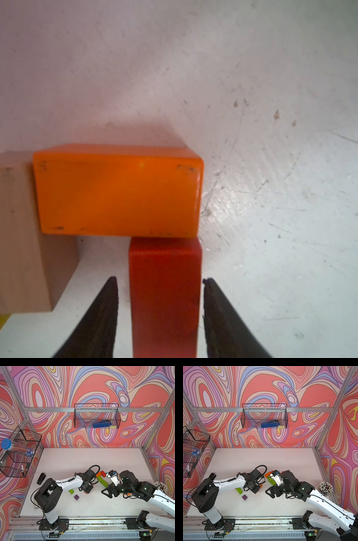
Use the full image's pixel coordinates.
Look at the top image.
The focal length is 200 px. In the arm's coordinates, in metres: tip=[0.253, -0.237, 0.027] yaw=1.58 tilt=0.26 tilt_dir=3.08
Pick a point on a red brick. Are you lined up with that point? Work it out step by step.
Red brick: at (164, 297)
Where the gripper would land: (159, 289)
Gap right in the picture ~ 0.002 m
Gap up in the picture ~ 0.010 m (measured parallel to the ground, though from here the point appears below the landing spot)
Picture right, in the arm's axes = (cos(yaw), sin(yaw)) = (cos(1.58), sin(1.58)) = (-0.009, 1.000)
Picture up, in the arm's axes = (-sin(yaw), cos(yaw)) = (-1.000, -0.009)
Move = gap right * picture right + gap up * picture up = 0.002 * (-0.009, 1.000) + 0.010 * (-1.000, -0.009) = (-0.010, 0.002) m
Target = tip + move = (0.253, -0.237) + (-0.010, 0.002) = (0.243, -0.235) m
Length of the move = sqrt((-0.010)**2 + 0.002**2) = 0.010 m
Lined up (within 0.02 m)? 0.010 < 0.02, so yes
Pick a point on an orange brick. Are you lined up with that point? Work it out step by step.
Orange brick: at (118, 192)
Where the gripper would land: (159, 289)
Gap right in the picture ~ -0.015 m
Gap up in the picture ~ 0.049 m
Picture right, in the arm's axes = (cos(yaw), sin(yaw)) = (cos(1.58), sin(1.58)) = (-0.009, 1.000)
Picture up, in the arm's axes = (-sin(yaw), cos(yaw)) = (-1.000, -0.009)
Move = gap right * picture right + gap up * picture up = -0.015 * (-0.009, 1.000) + 0.049 * (-1.000, -0.009) = (-0.049, -0.015) m
Target = tip + move = (0.253, -0.237) + (-0.049, -0.015) = (0.204, -0.252) m
Length of the move = sqrt((-0.049)**2 + (-0.015)**2) = 0.051 m
Lined up (within 0.02 m)? 0.051 >= 0.02, so no
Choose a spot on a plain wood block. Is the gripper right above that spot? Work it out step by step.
Plain wood block: at (1, 223)
Where the gripper would land: (159, 289)
Gap right in the picture ~ -0.059 m
Gap up in the picture ~ 0.038 m
Picture right, in the arm's axes = (cos(yaw), sin(yaw)) = (cos(1.58), sin(1.58)) = (-0.009, 1.000)
Picture up, in the arm's axes = (-sin(yaw), cos(yaw)) = (-1.000, -0.009)
Move = gap right * picture right + gap up * picture up = -0.059 * (-0.009, 1.000) + 0.038 * (-1.000, -0.009) = (-0.037, -0.059) m
Target = tip + move = (0.253, -0.237) + (-0.037, -0.059) = (0.216, -0.296) m
Length of the move = sqrt((-0.037)**2 + (-0.059)**2) = 0.070 m
Lined up (within 0.02 m)? 0.070 >= 0.02, so no
